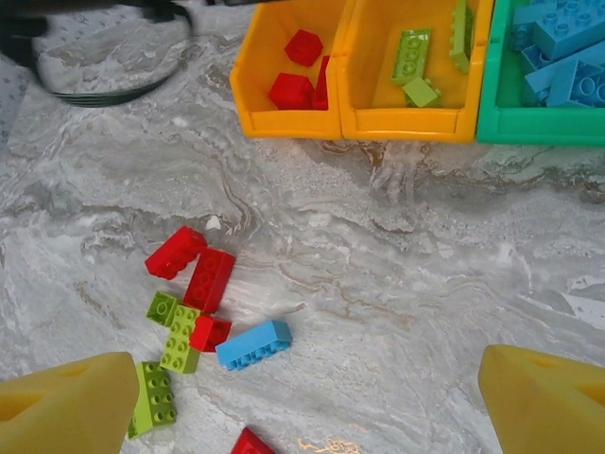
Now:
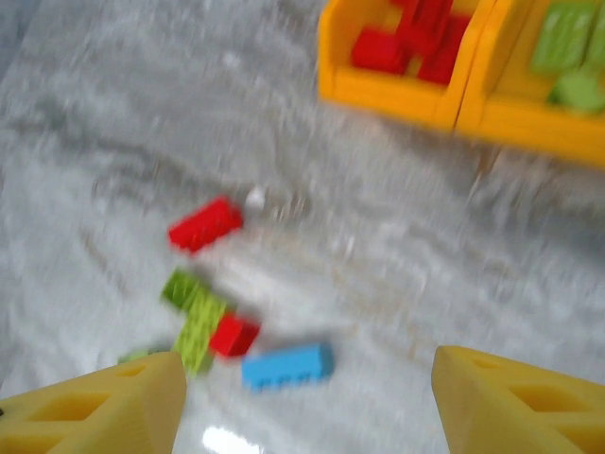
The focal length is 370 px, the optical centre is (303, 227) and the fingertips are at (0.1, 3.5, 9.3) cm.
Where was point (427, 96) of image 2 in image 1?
[319, 117]
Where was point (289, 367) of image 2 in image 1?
[252, 343]
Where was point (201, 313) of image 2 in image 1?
[181, 323]
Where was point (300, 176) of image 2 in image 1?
[244, 199]
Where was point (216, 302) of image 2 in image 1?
[192, 311]
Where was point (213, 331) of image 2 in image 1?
[191, 334]
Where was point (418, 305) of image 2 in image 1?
[346, 275]
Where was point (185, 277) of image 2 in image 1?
[165, 298]
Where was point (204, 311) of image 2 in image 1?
[183, 321]
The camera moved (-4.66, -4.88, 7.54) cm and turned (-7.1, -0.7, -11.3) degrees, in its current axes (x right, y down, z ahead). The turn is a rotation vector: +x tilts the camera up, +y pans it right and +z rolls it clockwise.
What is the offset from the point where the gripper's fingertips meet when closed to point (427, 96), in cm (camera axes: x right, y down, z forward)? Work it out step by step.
In image 1: (319, 117)
Lens distortion: small
Without the rotation = (319, 117) rotated by (7.1, 0.7, 11.3) degrees = (351, 71)
Shift in x = 351 - 427 = -76 px
Pixels from centre = 351 - 303 = 48 px
Depth = (focal length × move right - pixels from centre × move ahead) / shift = (370 × (-4.66) - 48 × 7.54) / (-76) = (-1724.2 - 361.92) / (-76) = -2086.12 / (-76) = 27.4 cm
Right of the camera = (x - centre x) × depth / focal length = (427 - 303) × 27.4 / 370 = 9.2 cm
Down from the camera = (y - centre y) × depth / focal length = (96 - 227) × 27.4 / 370 = -9.7 cm
From the fingertips = (right, down, depth) - fingertips = (9.2, -9.7, 27.4) - (0.1, 3.5, 9.3) = (9.1, -13.2, 18.1) cm
Would closing now pinch that exact spot? no
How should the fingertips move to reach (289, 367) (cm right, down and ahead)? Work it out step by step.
In image 1: (252, 343)
Lens distortion: small
Without the rotation = (252, 343) rotated by (7.1, 0.7, 11.3) degrees = (241, 283)
Shift in y = 283 - 367 = -84 px
Pixels from centre = 283 - 227 = 56 px
Depth = (focal length × move down - pixels from centre × move ahead) / shift = (370 × (-4.88) - 56 × 7.54) / (-84) = (-1805.6 - 422.24) / (-84) = -2227.84 / (-84) = 26.5 cm
Right of the camera = (x - centre x) × depth / focal length = (289 - 303) × 26.5 / 370 = -1.0 cm
Down from the camera = (y - centre y) × depth / focal length = (367 - 227) × 26.5 / 370 = 10.0 cm
From the fingertips = (right, down, depth) - fingertips = (-1.0, 10.0, 26.5) - (0.1, 3.5, 9.3) = (-1.1, 6.5, 17.2) cm
Would closing now pinch that exact spot? no
